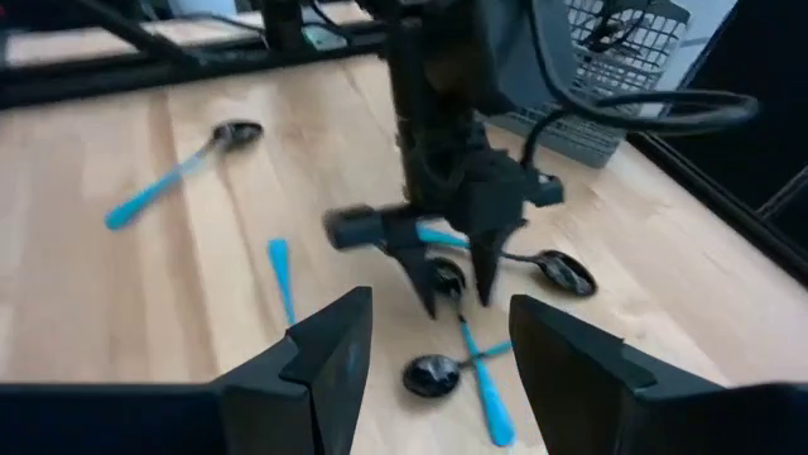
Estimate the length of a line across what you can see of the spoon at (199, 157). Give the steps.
Real size ~ 18.7 cm
Opposite edges: (105, 219), (253, 122)
Apparent size = sqrt((253 - 105)**2 + (219 - 122)**2) = 177 px
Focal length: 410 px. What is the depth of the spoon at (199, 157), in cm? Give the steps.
Depth = focal length * real size / apparent size = 410 * 18.7 / 177 = 43.3 cm
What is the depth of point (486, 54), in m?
0.204
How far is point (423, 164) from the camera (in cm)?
27.5
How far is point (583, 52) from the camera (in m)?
0.428
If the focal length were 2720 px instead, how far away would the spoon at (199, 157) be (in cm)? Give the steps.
Depth = focal length * real size / apparent size = 2720 * 18.7 / 177 = 287.4 cm
